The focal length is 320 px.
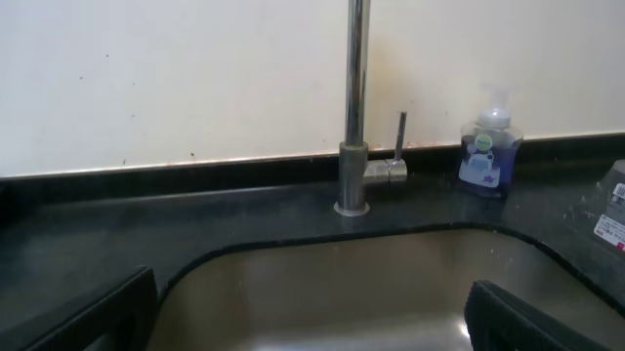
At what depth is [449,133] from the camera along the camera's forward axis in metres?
0.54

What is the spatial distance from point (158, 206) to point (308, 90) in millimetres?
277

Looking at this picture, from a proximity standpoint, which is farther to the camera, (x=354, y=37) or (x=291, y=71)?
(x=291, y=71)

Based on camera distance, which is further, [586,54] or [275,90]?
[586,54]

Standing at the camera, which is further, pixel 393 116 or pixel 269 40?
pixel 393 116

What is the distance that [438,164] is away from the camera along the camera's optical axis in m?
0.54

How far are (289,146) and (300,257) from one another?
178 millimetres

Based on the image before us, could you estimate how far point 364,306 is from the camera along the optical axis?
450mm

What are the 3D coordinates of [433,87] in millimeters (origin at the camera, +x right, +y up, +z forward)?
(191, 143, 499)

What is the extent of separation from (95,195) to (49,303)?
7.68 inches

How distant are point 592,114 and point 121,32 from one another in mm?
761

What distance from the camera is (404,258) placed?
16.94 inches

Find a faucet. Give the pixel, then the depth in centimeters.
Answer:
(356, 108), 38.8 centimeters

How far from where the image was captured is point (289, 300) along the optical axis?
0.43 metres

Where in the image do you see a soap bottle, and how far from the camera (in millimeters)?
(487, 150), 458 millimeters

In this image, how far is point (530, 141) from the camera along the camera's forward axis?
1.828 feet

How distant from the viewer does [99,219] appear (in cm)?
44.1

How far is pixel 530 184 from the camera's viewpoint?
516mm

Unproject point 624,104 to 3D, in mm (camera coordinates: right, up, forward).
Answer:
(557, 131, 566)
